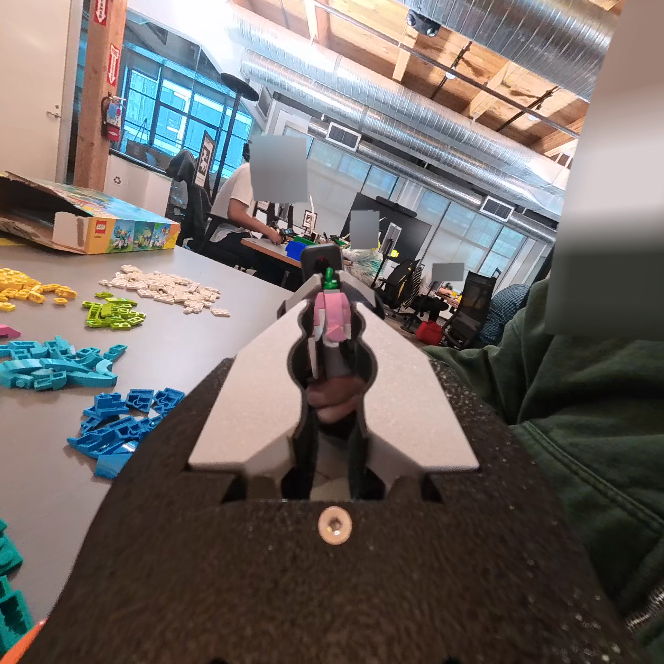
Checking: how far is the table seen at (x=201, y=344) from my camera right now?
32.3 centimeters or so.
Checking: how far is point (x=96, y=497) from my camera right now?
14.5 centimeters or so.
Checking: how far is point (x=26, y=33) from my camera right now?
294.4 centimeters or so.
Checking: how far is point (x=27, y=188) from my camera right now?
44.6 centimeters or so.
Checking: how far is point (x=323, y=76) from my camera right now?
390.7 centimeters or so.
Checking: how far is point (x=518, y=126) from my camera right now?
420.2 centimeters or so.
